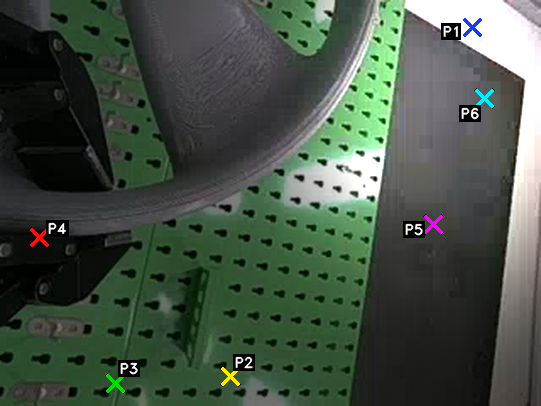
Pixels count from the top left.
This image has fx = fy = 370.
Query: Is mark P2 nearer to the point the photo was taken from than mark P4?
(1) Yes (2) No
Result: (2)
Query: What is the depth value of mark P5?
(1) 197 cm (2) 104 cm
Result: (2)
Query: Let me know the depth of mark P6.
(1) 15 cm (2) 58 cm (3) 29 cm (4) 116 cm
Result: (4)
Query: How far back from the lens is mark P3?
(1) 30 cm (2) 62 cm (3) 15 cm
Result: (2)
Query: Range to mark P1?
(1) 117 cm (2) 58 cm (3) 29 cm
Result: (1)
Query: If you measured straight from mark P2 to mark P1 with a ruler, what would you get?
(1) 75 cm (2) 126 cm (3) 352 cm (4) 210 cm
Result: (2)
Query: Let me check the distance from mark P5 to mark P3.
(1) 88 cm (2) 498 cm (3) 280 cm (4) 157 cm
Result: (1)
